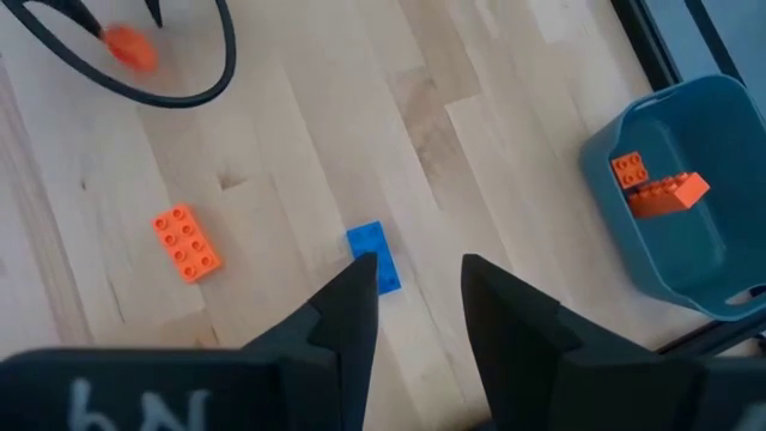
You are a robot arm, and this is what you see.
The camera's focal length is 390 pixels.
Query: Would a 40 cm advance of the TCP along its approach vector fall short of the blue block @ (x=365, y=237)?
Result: no
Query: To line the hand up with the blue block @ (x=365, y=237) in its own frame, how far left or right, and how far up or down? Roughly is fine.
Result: The gripper should go 2 cm to the left and 9 cm down.
